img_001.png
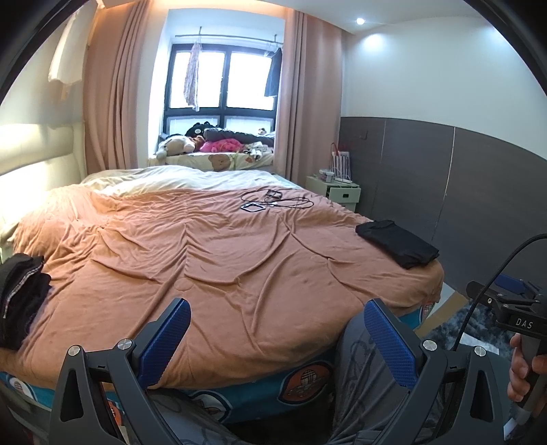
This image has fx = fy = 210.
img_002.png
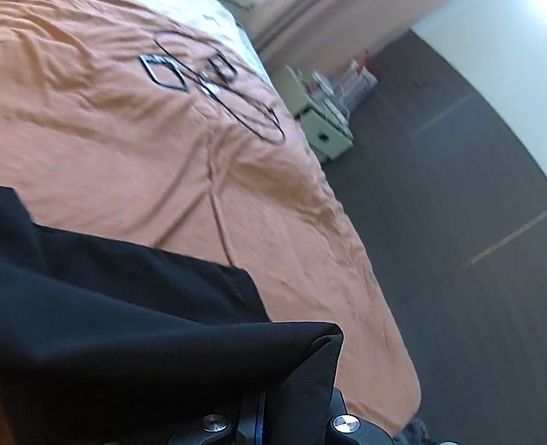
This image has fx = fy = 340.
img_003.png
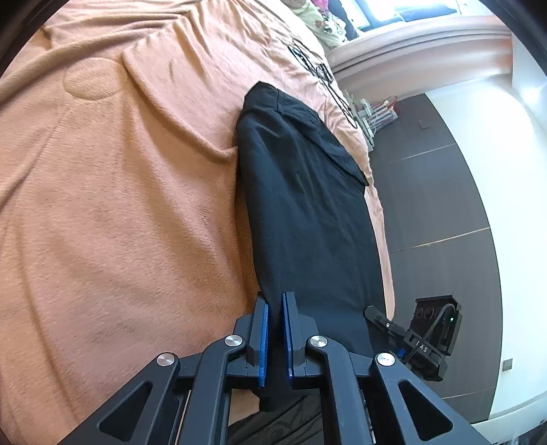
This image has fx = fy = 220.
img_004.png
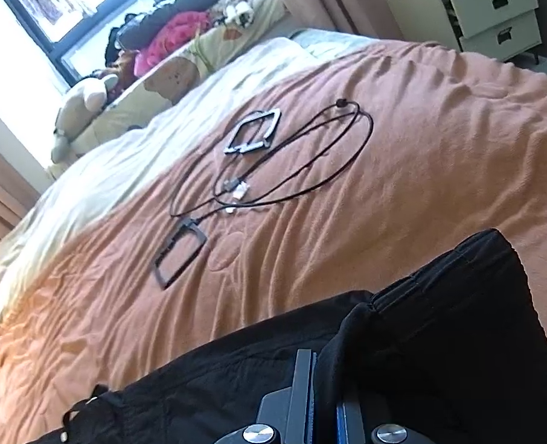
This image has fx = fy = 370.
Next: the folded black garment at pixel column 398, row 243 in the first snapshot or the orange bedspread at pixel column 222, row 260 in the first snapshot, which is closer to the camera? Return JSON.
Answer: {"estimate": "orange bedspread"}
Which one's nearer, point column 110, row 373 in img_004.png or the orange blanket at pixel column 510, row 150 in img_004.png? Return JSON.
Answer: {"estimate": "orange blanket at pixel column 510, row 150 in img_004.png"}
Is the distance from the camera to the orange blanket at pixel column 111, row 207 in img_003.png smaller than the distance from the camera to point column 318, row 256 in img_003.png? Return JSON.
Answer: {"estimate": true}
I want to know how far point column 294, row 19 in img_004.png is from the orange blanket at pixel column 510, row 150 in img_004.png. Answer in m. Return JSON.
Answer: {"estimate_m": 1.20}
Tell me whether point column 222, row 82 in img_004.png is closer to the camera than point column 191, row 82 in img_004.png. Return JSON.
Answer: {"estimate": true}
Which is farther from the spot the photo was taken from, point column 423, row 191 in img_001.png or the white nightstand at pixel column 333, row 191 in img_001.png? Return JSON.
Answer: {"estimate": "white nightstand at pixel column 333, row 191 in img_001.png"}
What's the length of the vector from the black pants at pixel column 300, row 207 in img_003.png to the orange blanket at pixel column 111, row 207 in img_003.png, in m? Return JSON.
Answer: {"estimate_m": 0.15}
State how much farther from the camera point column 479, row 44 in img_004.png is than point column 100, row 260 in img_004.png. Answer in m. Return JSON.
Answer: {"estimate_m": 0.41}
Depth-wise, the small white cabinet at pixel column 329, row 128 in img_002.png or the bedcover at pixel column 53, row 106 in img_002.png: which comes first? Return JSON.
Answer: {"estimate": "bedcover"}
